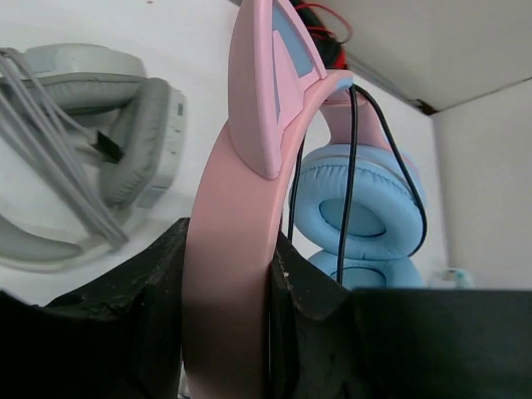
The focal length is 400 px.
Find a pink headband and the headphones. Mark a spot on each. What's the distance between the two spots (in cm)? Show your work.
Pink headband: pixel (280, 83), depth ~ 11.3 cm
Headphones: pixel (30, 94), depth ~ 29.4 cm
Gap across the image ~ 17.6 cm
Depth gap = 29.4 - 11.3 = 18.1 cm
Straight-line distance = sqrt(gap across the image**2 + depth gap**2) = sqrt(17.6**2 + 18.1**2) = 25.2 cm
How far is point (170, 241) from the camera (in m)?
0.122
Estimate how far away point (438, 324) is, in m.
0.032
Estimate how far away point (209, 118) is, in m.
0.485
